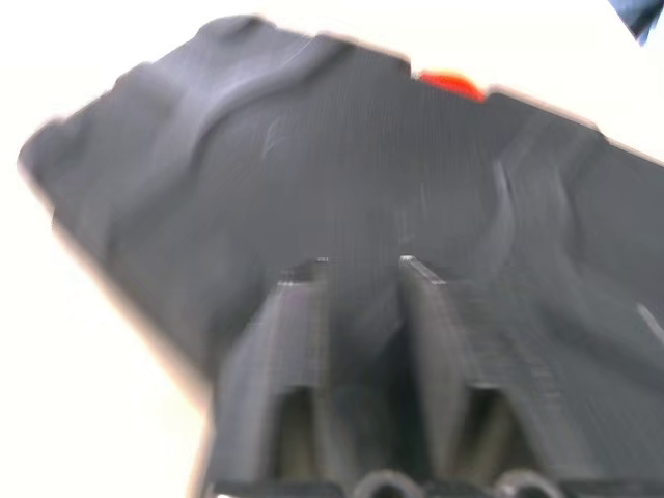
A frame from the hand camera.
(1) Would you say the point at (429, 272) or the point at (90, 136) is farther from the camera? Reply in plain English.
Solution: The point at (90, 136) is more distant.
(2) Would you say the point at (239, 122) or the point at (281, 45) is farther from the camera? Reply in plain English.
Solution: The point at (281, 45) is more distant.
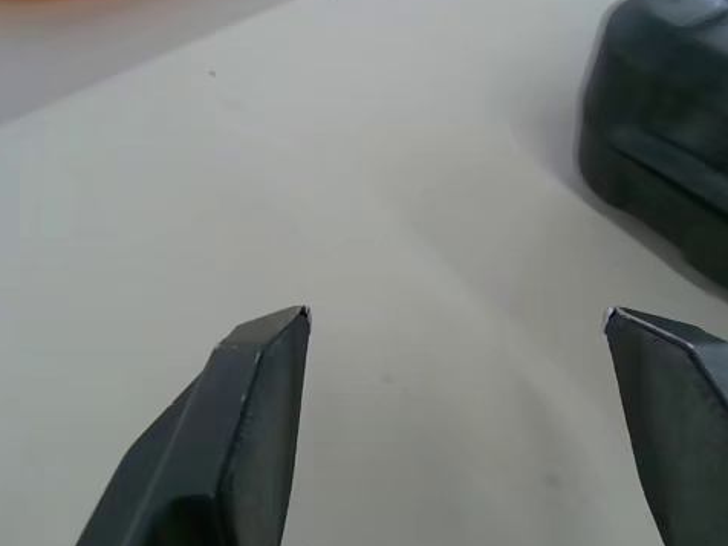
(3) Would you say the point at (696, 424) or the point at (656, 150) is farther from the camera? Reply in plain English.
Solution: The point at (656, 150) is more distant.
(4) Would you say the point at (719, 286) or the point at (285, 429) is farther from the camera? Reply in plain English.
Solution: The point at (719, 286) is more distant.
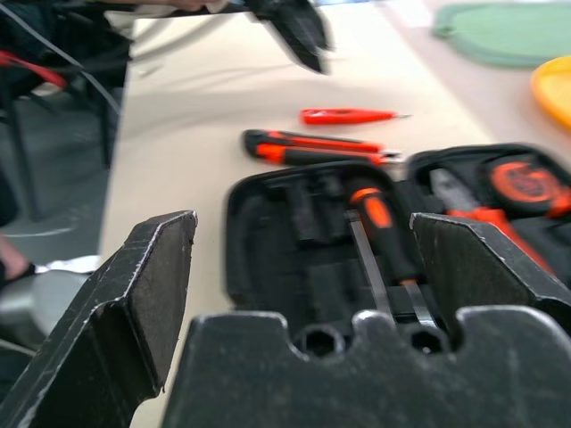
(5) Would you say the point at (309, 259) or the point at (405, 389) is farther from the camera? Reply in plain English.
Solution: The point at (309, 259) is more distant.
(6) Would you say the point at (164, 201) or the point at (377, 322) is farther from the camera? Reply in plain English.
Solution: The point at (164, 201) is more distant.
